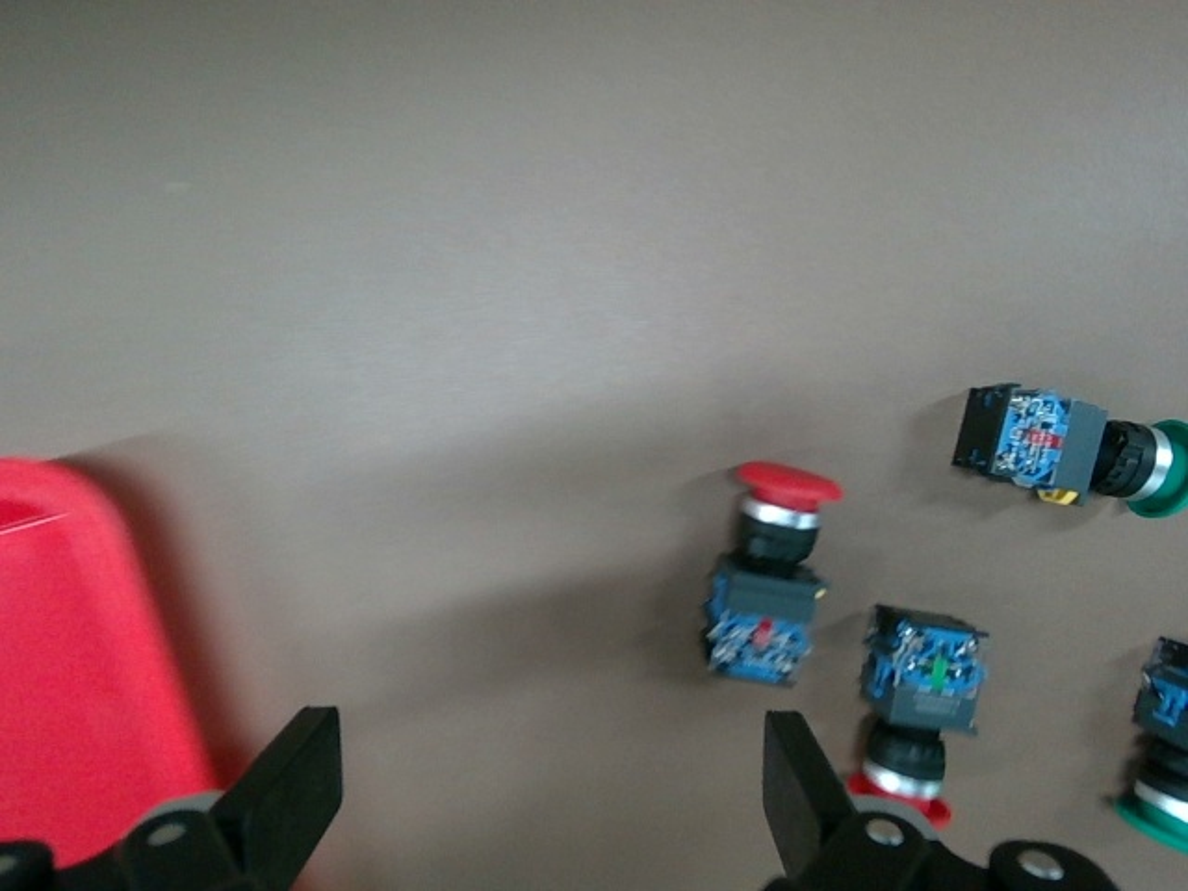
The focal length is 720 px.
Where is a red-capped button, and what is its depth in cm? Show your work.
Pixel: (776, 483)
Edge pixels: (738, 473), (834, 500)
Size in the image = sqrt((834 - 738)^2 + (500 - 473)^2) = 100 px
True size: about 3.5 cm
Depth = focal length * true size / size in the image = 720 * 3.5 / 100 = 25.2 cm
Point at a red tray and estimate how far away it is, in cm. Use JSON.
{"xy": [101, 743], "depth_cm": 27.7}
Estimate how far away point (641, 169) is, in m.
0.27
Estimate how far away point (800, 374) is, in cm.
28.3
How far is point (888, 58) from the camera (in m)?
0.27
